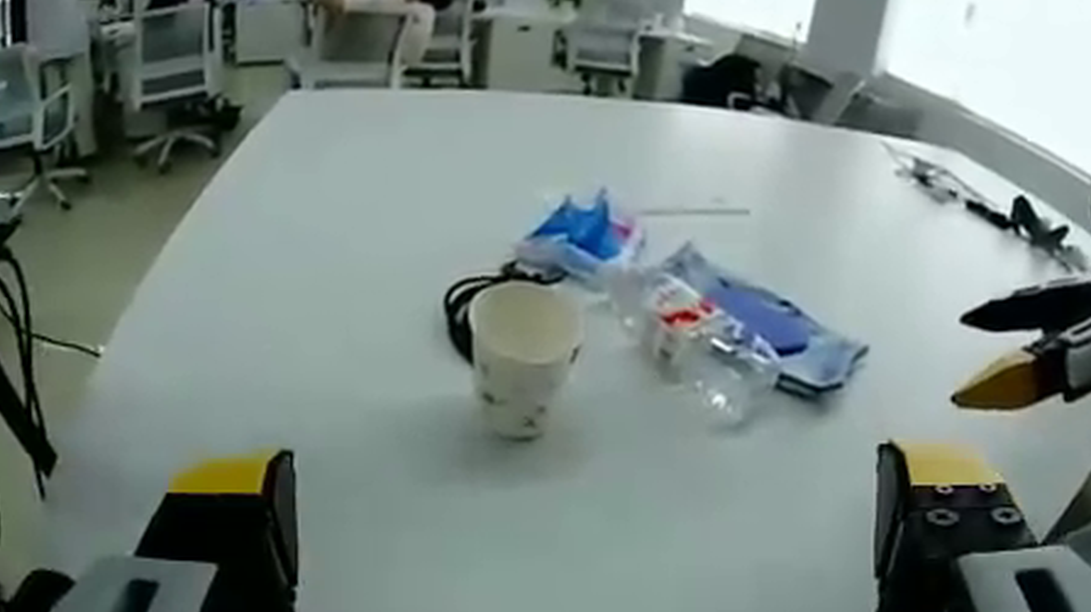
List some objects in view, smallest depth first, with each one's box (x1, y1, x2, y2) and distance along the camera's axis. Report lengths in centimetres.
- white paper cup: [469, 280, 583, 439]; 31.0 cm
- clear plastic bottle: [605, 271, 779, 429]; 36.2 cm
- blue tissue pack: [659, 244, 866, 395]; 40.4 cm
- black coiled cable: [442, 261, 564, 363]; 43.1 cm
- blue tissue pack: [515, 188, 644, 288]; 49.9 cm
- white office chair: [124, 2, 222, 173]; 199.1 cm

